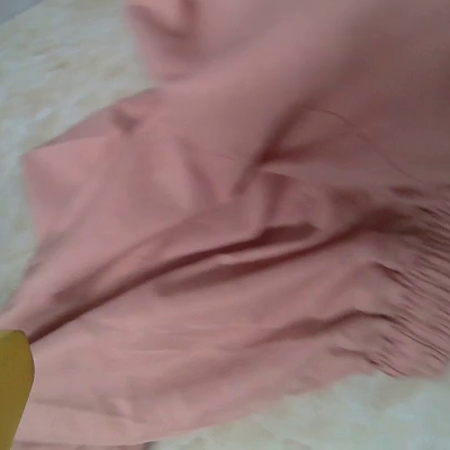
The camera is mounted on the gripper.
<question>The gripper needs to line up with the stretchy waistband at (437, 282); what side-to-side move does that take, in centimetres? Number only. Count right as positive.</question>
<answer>9.0</answer>
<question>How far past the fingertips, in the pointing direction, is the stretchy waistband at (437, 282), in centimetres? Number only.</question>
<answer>9.8</answer>
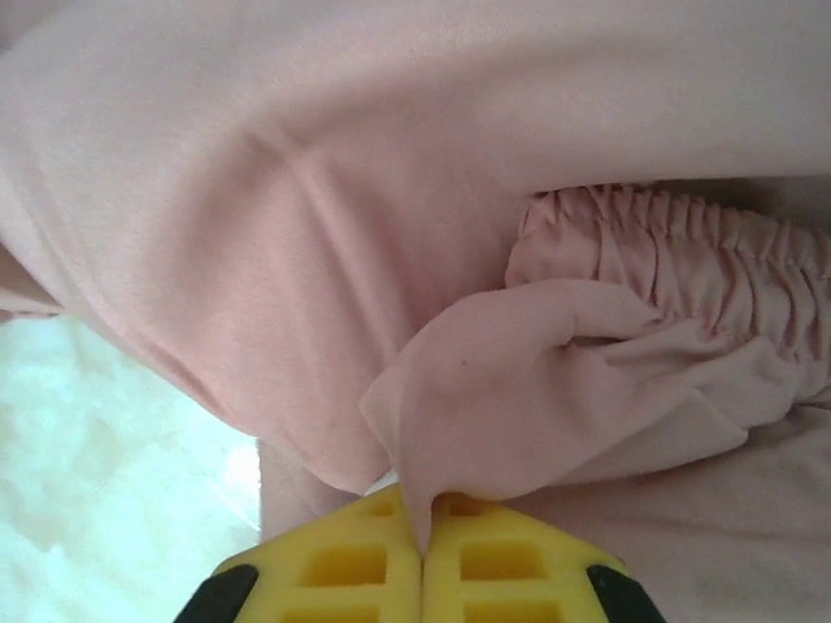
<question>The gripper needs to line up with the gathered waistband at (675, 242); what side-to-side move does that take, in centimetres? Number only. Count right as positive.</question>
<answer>5.1</answer>
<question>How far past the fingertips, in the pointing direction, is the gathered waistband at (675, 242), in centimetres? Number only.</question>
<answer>2.8</answer>
